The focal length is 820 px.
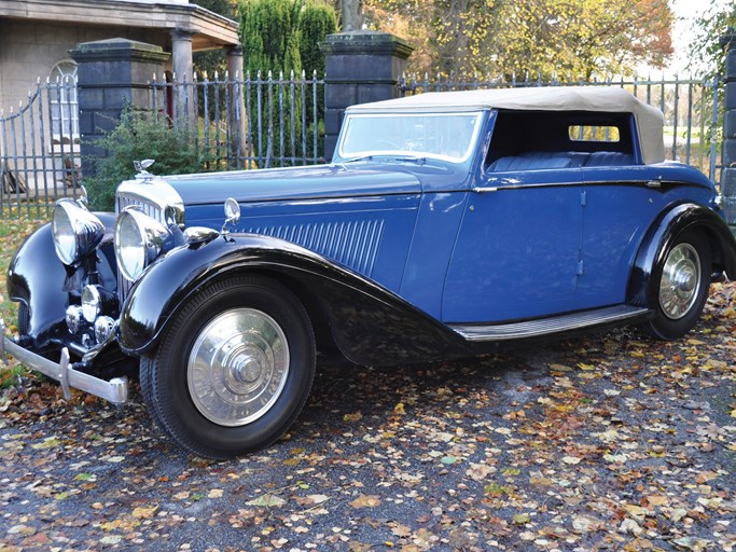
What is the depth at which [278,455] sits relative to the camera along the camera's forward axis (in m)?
3.94

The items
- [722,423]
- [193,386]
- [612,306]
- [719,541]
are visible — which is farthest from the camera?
[612,306]

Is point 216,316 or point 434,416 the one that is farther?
point 434,416

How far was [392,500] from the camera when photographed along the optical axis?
3480mm

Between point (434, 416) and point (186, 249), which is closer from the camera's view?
point (186, 249)

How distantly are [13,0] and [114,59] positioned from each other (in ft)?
16.9

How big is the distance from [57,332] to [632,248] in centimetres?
370

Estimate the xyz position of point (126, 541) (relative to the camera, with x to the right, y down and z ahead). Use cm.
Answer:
(-93, 102, 315)

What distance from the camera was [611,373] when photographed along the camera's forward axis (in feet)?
17.2

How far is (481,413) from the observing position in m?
4.53

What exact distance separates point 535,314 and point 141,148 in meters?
6.40

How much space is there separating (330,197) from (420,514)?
1.83 meters

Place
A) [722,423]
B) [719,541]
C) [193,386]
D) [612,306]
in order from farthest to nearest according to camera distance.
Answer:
[612,306]
[722,423]
[193,386]
[719,541]

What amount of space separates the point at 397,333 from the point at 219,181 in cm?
123

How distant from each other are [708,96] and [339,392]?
7.83m

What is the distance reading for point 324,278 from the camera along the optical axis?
3.98 meters

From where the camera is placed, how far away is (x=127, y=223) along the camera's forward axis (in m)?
4.05

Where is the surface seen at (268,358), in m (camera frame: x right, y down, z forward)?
(-0.48, 0.40, 3.95)

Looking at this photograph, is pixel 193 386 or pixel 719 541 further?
pixel 193 386

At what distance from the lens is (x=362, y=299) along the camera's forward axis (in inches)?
162

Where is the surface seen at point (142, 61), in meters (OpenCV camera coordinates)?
(-2.95, -2.80, 10.73)

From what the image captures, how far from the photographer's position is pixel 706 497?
3.49 m

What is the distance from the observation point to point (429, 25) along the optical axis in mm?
19875
